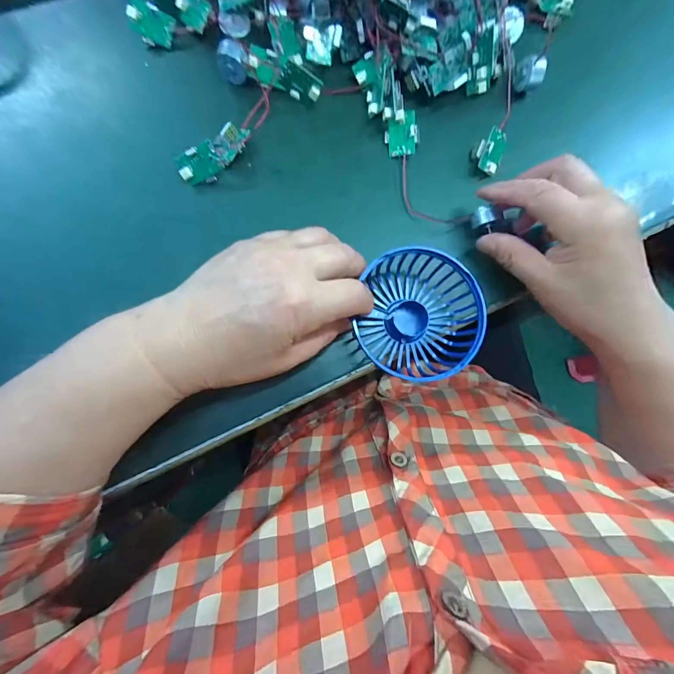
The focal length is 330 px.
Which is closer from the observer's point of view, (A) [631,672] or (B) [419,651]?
(A) [631,672]

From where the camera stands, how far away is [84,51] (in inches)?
10.11

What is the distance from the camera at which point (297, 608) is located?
7.09 inches

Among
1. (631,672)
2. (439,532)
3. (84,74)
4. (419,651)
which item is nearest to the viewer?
(631,672)

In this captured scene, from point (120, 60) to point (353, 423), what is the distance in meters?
0.357

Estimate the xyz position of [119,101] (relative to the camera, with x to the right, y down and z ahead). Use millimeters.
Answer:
(-168, -182, 255)

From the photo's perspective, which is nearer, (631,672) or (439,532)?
(631,672)

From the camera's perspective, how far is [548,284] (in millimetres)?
221

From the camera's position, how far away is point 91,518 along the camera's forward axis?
0.646 feet

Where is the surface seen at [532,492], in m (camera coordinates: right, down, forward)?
(0.125, 0.099, 0.210)

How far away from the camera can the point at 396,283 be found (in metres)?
0.250

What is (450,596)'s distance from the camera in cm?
16.1

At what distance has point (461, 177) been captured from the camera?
0.283 m

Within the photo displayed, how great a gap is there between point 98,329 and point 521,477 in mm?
274

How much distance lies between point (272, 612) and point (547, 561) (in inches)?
5.89

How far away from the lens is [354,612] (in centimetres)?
17.2

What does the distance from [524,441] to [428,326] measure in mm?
117

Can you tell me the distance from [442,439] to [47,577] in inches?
10.51

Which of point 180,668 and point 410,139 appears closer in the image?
point 180,668

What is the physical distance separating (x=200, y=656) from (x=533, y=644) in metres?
0.153

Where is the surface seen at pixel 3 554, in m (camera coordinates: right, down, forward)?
(-0.154, 0.100, 0.152)

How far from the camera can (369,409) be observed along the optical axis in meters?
0.338

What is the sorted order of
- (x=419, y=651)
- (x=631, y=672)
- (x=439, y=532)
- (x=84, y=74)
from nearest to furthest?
(x=631, y=672) < (x=419, y=651) < (x=439, y=532) < (x=84, y=74)
